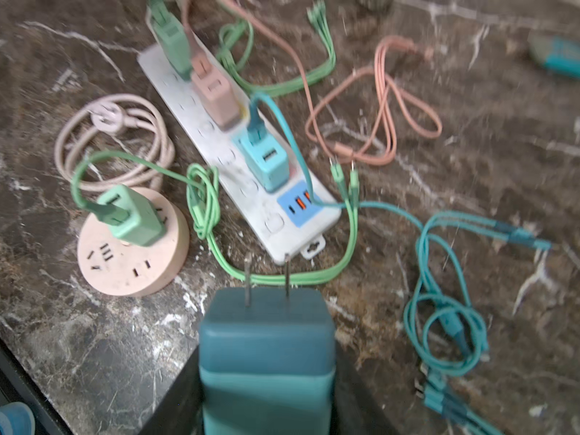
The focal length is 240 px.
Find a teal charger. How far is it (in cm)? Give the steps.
Location: (266, 330)
Opposite edges: (199, 361), (334, 361)
Size in pixels = 334 - 199 = 135 px
Actual size ~ 3.9 cm
Distance = focal length * actual size / size in pixels = 240 * 3.9 / 135 = 6.9 cm
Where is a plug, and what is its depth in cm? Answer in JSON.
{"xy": [140, 228], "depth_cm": 20.0}
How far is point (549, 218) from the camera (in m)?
0.240
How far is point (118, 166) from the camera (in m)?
0.295
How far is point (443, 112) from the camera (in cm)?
28.4
